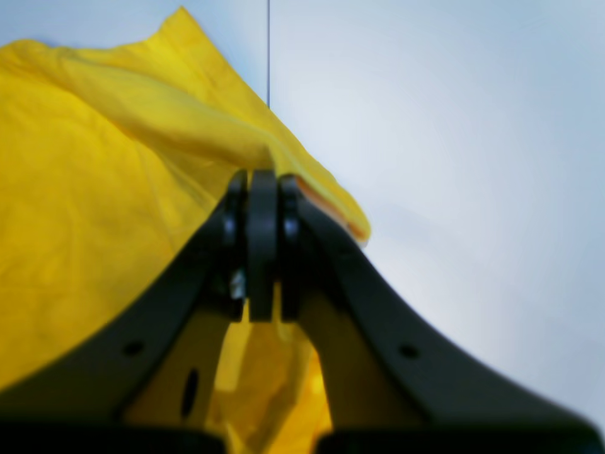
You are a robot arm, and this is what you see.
In the real scene, the spot at pixel (144, 321) and the spot at pixel (443, 184) are separated by 19.3 cm, point to point.
The depth at the spot at pixel (74, 272) is 21.8 cm.
In the real scene, the spot at pixel (596, 212) and the spot at pixel (437, 364) are separated by 20.9 cm, point to point.
